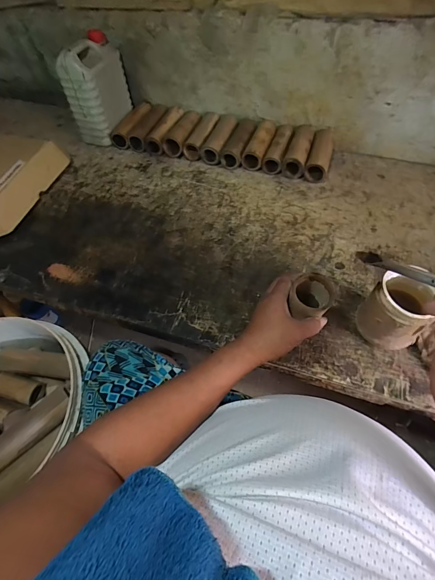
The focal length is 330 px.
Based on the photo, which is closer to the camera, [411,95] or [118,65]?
[411,95]

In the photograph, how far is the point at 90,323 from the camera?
125.4 centimetres

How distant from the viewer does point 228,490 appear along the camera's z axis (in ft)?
0.971

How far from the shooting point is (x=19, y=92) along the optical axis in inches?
46.03

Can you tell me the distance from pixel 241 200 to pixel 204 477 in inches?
25.60

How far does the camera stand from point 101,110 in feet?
2.912

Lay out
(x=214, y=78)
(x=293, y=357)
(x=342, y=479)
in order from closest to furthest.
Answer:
(x=342, y=479)
(x=293, y=357)
(x=214, y=78)

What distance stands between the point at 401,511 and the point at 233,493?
0.144 metres

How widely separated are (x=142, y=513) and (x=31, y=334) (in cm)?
69.3

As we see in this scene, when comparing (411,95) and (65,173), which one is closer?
(411,95)

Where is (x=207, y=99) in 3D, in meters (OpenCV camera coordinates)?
(-0.030, -0.555, 0.955)

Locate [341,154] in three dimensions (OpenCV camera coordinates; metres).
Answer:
(0.350, -0.383, 0.927)

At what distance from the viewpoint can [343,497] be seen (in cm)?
27.0

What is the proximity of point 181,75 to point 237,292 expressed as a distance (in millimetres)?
668

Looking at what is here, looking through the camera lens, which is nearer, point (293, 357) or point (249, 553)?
point (249, 553)

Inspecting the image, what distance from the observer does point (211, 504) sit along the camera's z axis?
0.277 m

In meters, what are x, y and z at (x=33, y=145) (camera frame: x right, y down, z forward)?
(-0.484, -0.380, 0.862)

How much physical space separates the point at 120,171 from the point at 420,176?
80.3 cm

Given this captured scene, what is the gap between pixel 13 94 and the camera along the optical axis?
118.0 cm

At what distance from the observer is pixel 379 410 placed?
101.5 centimetres

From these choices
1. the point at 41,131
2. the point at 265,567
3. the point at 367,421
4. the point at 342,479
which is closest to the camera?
the point at 265,567

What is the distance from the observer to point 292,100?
0.877 m

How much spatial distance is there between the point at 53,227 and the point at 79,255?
125 mm
